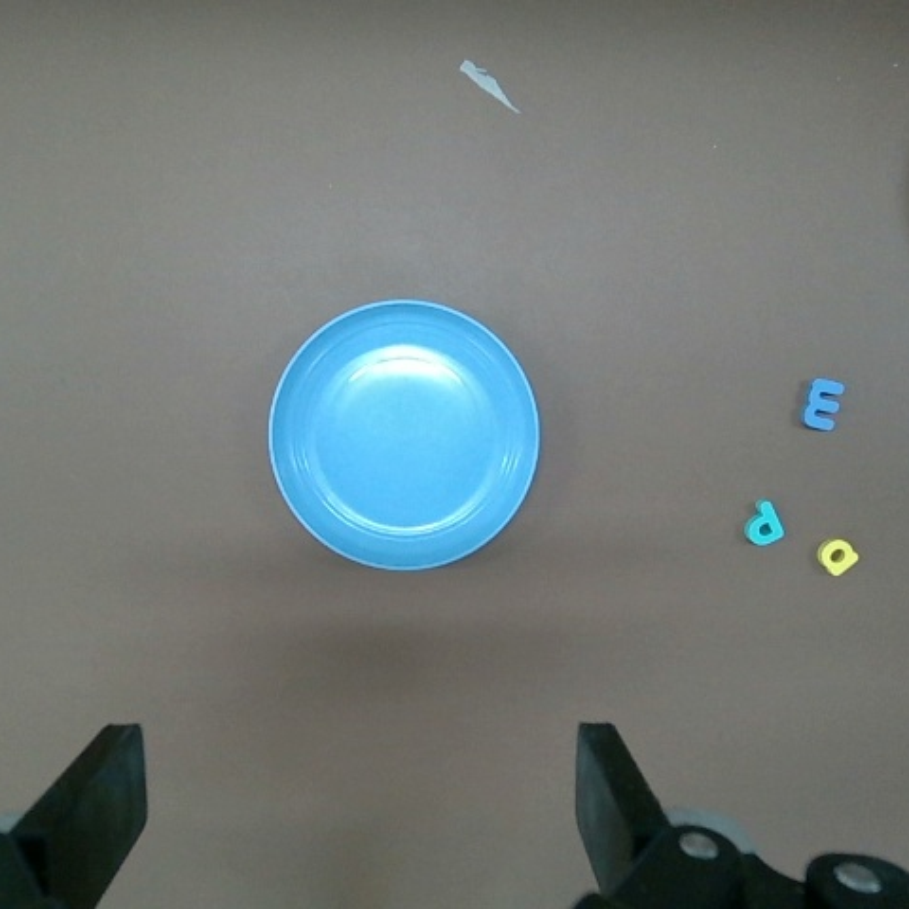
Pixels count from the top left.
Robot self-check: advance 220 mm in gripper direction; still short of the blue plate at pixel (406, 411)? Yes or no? Yes.
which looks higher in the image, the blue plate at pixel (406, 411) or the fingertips The blue plate at pixel (406, 411).
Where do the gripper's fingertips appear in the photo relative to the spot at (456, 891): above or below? Above.
